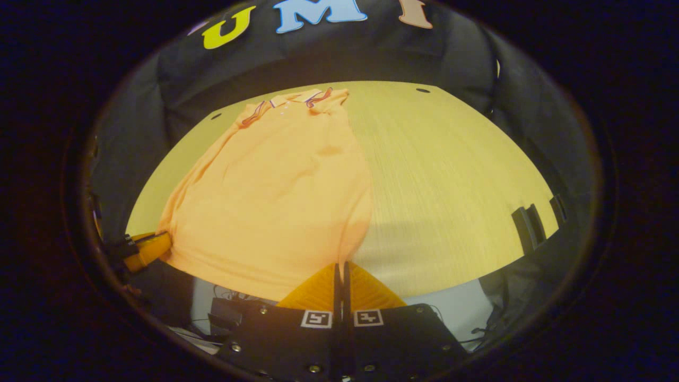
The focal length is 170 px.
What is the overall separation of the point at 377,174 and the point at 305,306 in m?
0.188

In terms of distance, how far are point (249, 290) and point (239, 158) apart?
0.243 m

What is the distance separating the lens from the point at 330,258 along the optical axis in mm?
153

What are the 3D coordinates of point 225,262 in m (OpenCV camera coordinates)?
(-0.131, 0.086, 0.147)

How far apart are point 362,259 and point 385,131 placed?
0.248 metres

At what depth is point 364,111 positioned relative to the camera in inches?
13.37

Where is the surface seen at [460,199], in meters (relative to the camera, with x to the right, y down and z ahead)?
(0.156, 0.005, 0.181)

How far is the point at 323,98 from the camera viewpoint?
36.0cm

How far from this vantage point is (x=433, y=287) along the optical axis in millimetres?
123

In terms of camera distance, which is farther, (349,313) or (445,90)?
(445,90)

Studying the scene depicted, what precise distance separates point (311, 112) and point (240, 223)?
30.0 centimetres

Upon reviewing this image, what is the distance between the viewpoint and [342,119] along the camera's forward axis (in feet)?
1.037

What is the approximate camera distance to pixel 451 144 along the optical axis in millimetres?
251

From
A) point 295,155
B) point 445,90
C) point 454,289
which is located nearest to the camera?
point 454,289

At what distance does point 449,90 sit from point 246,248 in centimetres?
92.6

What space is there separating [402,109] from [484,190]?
28.6cm

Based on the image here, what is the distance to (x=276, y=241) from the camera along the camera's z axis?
16.5 centimetres

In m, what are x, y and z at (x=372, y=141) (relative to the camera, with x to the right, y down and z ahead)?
(0.052, -0.100, 0.262)

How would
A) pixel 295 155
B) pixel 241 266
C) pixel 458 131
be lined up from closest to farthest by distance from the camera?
pixel 241 266
pixel 295 155
pixel 458 131

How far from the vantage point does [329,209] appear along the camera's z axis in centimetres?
18.7

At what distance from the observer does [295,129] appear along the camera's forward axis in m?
0.305

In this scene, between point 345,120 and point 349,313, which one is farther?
point 345,120

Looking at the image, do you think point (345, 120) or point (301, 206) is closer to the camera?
point (301, 206)
